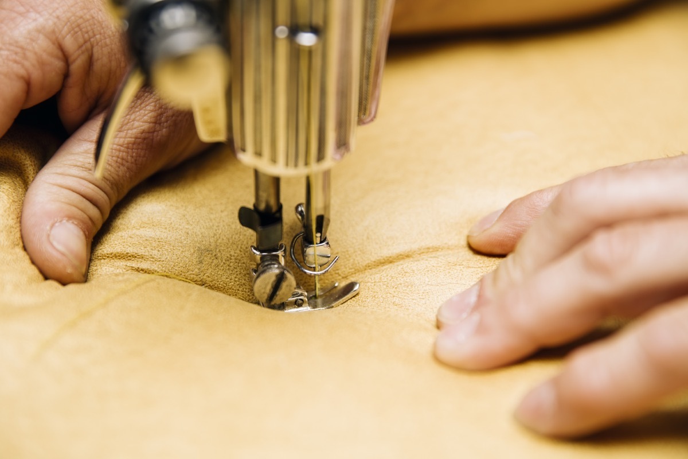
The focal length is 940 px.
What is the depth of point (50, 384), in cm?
22.1
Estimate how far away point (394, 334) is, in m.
0.25
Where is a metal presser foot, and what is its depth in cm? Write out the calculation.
Pixel: (274, 253)
Edges: (255, 172), (317, 310)
Size in the image = sqrt((317 - 255)**2 + (310 - 172)**2) = 151 px
Real size ~ 4.2 cm
Depth = focal length * real size / size in the image = 940 * 4.2 / 151 = 26.1 cm
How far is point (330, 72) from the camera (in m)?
0.22
